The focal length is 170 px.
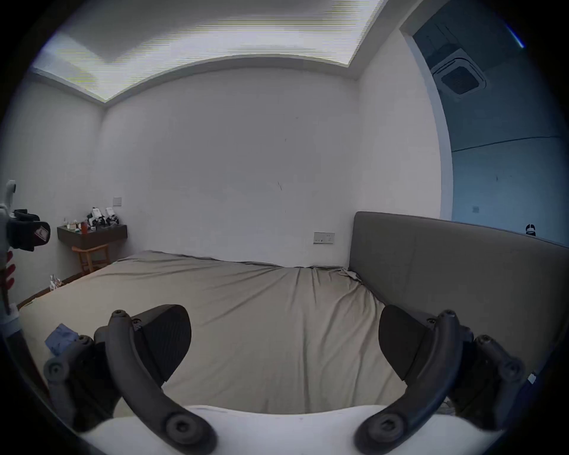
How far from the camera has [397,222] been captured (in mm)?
774

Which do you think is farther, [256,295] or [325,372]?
[256,295]

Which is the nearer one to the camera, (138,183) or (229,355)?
(229,355)

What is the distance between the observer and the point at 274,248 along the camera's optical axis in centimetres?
138.1

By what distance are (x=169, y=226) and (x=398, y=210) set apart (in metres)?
1.802

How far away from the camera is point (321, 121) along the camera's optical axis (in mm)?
1249

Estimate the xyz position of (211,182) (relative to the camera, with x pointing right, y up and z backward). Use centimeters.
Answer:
(-60.4, 38.1, -128.4)

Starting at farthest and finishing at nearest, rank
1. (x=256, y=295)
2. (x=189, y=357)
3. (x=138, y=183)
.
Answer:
(x=138, y=183) → (x=256, y=295) → (x=189, y=357)

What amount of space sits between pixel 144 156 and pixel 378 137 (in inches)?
83.59

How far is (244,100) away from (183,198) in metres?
1.029

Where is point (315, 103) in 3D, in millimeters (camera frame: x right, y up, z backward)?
(276, 1105, -1221)

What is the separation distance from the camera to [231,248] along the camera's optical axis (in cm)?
136.4

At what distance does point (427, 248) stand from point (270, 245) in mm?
1102

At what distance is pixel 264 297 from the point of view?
0.878 meters

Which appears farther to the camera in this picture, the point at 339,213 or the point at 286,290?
the point at 339,213

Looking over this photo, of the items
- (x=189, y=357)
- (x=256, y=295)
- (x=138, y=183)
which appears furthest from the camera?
(x=138, y=183)

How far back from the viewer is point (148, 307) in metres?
0.577

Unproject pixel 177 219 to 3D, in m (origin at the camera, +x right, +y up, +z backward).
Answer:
(-0.948, 0.079, -1.309)

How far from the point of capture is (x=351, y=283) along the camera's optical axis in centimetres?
110.5

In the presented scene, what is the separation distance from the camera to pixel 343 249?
1.407 metres

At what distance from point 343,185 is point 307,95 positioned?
2.928ft

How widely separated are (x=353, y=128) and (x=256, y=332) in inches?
64.88

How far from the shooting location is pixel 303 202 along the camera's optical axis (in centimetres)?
134.1
